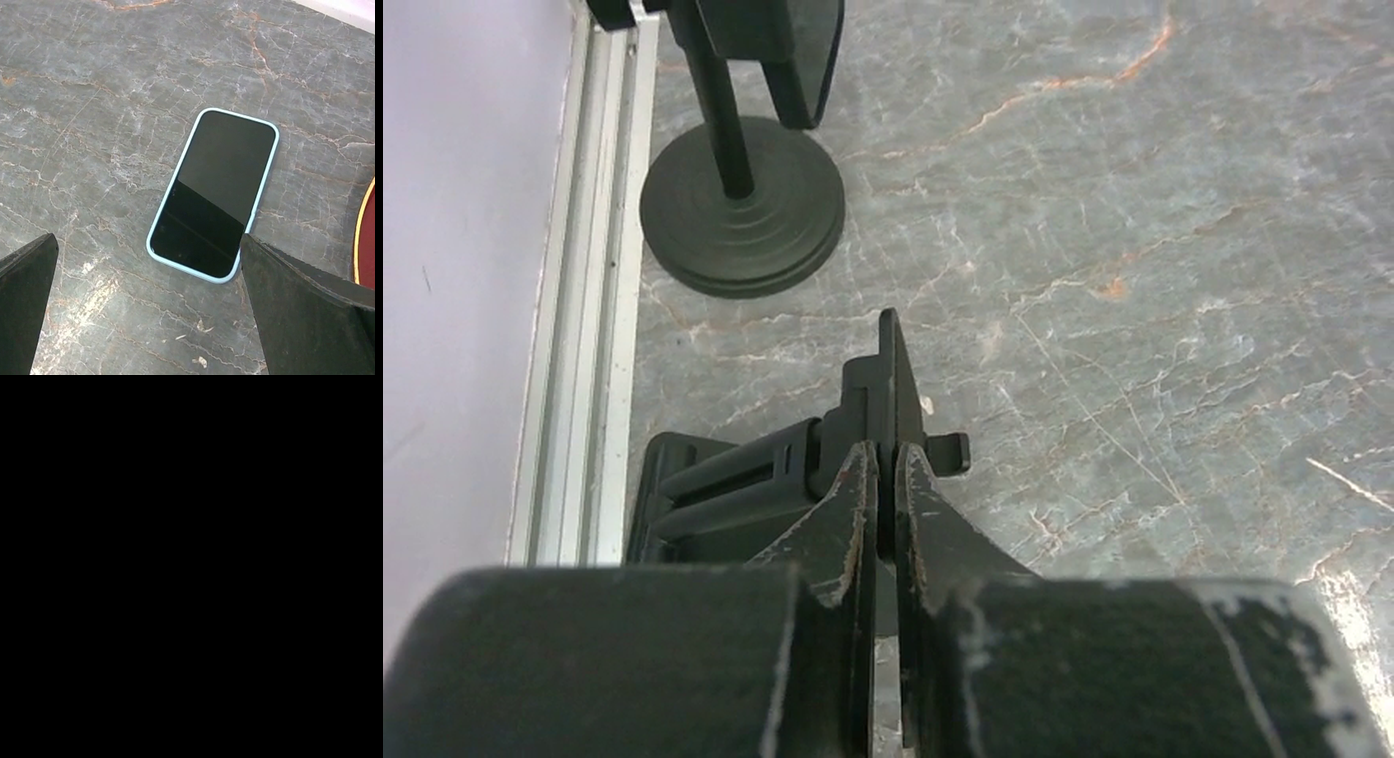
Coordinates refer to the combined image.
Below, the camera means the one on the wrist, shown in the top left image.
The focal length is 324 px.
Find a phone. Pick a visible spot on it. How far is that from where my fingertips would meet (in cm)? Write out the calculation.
Where the fingertips would meet: pixel (148, 243), depth ~ 14.9 cm
Phone: pixel (217, 194), depth ~ 27.2 cm
Forward = object depth - fingertip depth = 27.2 - 14.9 = 12.3 cm
Right of the fingertips ~ 5.6 cm
Down from the fingertips ~ -2.4 cm
Straight-line distance = sqrt(forward**2 + right**2 + down**2) = sqrt(12.3**2 + 5.6**2 + (-2.4)**2) = 13.7 cm
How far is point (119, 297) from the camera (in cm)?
26.4
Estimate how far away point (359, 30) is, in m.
0.326
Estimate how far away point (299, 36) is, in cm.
33.4
